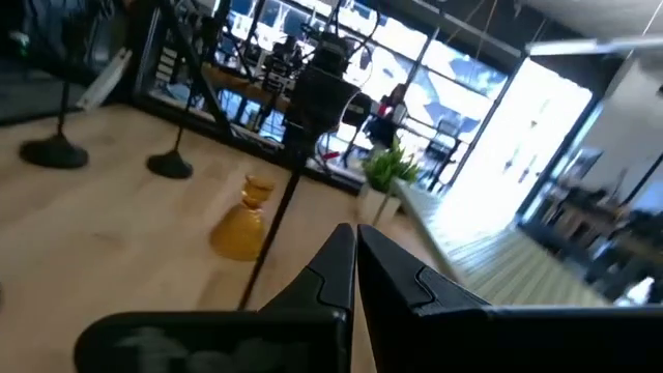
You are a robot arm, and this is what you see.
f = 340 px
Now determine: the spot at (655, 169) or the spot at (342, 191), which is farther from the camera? I think the spot at (655, 169).
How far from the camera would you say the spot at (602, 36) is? Roughly 3.2 m.
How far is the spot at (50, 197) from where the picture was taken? 0.4 m, roughly.
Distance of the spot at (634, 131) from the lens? 3.2 m or so.
